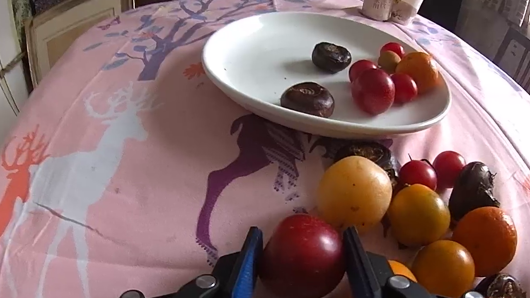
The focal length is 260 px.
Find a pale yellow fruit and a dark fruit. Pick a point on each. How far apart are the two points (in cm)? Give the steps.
Pale yellow fruit: pixel (354, 191), depth: about 12.7 cm
Dark fruit: pixel (308, 97), depth: about 18.4 cm
Difference across the image: about 6.8 cm
Depth difference = 18.4 - 12.7 = 5.7 cm
Distance = sqrt(difference across the image^2 + depth difference^2) = sqrt(6.8^2 + 5.7^2) = 8.9 cm
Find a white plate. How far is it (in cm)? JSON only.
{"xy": [258, 56], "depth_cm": 26.0}
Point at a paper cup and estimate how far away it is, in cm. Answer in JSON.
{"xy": [407, 2], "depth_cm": 43.2}
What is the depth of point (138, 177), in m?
0.155
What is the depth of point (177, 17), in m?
0.377
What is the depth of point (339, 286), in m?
0.127
